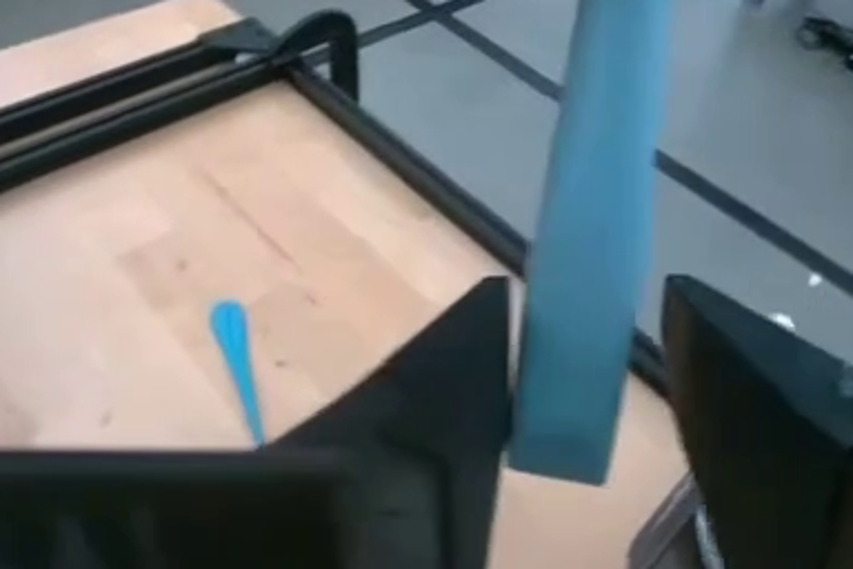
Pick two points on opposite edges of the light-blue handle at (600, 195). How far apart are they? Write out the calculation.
Real size ≈ 1.3 cm
Edge pixels: (546, 185), (650, 205)
Apparent size = sqrt((650 - 546)^2 + (205 - 185)^2) = 106 px
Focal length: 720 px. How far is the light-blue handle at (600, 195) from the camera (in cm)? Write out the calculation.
Depth = focal length * real size / apparent size = 720 * 1.3 / 106 = 8.8 cm
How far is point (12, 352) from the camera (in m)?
0.442
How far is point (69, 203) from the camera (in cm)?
53.6
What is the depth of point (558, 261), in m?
0.089
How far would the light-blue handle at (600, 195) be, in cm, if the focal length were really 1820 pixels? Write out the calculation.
Depth = focal length * real size / apparent size = 1820 * 1.3 / 106 = 22.3 cm
